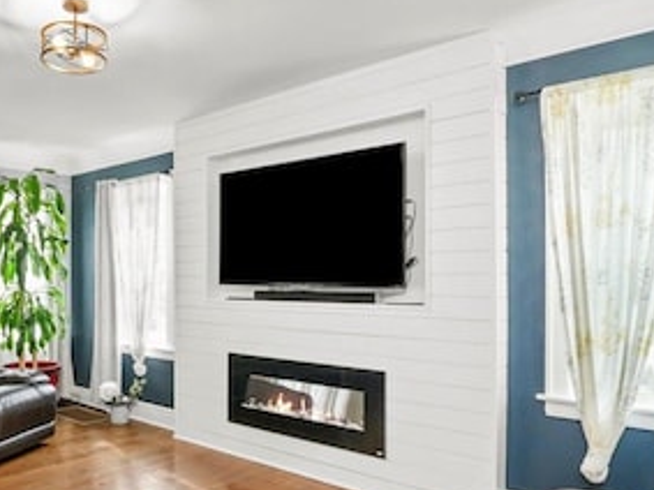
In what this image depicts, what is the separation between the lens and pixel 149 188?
5.26 meters

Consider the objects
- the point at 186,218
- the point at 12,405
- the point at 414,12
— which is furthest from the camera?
the point at 186,218

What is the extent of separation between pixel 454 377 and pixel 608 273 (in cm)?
88

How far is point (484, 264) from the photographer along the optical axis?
3421 mm

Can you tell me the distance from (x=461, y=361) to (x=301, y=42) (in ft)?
6.24

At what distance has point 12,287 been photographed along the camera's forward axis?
5171mm

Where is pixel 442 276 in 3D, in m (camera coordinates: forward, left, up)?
(3.54, -0.58, -0.18)

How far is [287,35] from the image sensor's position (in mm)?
3321

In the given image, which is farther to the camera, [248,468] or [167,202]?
[167,202]

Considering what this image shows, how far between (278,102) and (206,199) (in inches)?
36.1

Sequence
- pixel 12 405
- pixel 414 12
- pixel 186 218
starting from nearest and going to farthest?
pixel 414 12 → pixel 12 405 → pixel 186 218

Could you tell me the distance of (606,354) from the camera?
10.4 ft

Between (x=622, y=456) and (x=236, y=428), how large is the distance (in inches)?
91.1

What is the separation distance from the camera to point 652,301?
309 centimetres

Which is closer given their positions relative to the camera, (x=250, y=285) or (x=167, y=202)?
(x=250, y=285)

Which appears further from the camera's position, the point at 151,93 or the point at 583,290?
the point at 151,93

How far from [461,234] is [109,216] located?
134 inches

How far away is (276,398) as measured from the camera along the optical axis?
13.7 ft

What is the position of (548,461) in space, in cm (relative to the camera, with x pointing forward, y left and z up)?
(337, -107, -110)

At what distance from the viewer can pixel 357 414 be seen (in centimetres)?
380

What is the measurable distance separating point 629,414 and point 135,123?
153 inches

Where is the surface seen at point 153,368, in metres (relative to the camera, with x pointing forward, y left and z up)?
(5.24, 1.56, -1.10)

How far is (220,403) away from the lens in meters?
4.42
